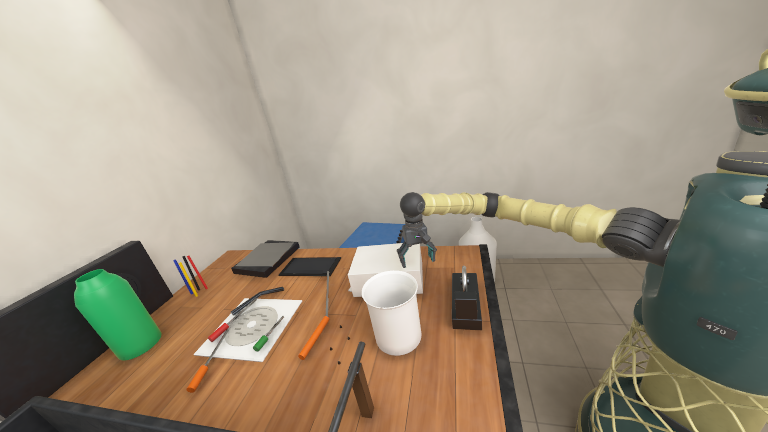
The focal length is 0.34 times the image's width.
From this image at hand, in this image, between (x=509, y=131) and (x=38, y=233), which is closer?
(x=38, y=233)

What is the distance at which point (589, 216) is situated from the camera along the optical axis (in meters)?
0.917

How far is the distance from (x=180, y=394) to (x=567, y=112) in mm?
2520

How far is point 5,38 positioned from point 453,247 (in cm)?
195.9

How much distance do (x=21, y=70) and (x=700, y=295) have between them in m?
2.260

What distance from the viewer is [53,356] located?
104.0cm

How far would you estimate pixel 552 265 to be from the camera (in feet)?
7.710

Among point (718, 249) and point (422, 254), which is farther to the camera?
point (422, 254)

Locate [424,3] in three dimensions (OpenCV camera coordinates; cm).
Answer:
(26.1, -136.7, 183.4)

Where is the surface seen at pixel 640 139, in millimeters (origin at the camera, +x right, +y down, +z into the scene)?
(1723, -514, 1915)

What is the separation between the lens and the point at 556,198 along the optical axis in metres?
2.205

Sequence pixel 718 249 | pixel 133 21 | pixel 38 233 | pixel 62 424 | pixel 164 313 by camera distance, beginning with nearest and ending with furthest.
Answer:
pixel 718 249, pixel 62 424, pixel 38 233, pixel 164 313, pixel 133 21

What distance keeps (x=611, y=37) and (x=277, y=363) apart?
97.04 inches

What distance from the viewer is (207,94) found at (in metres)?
1.863

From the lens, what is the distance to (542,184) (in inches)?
85.84

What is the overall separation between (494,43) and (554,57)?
38.7cm

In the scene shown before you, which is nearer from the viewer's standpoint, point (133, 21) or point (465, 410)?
point (465, 410)

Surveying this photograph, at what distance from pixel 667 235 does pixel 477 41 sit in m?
1.631

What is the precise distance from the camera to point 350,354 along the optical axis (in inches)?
38.75

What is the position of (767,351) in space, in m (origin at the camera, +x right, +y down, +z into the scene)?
(0.833, 0.294, 0.619)

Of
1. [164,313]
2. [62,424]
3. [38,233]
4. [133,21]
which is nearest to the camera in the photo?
[62,424]

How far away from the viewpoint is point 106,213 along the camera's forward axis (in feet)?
4.266

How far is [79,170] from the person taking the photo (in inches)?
47.83
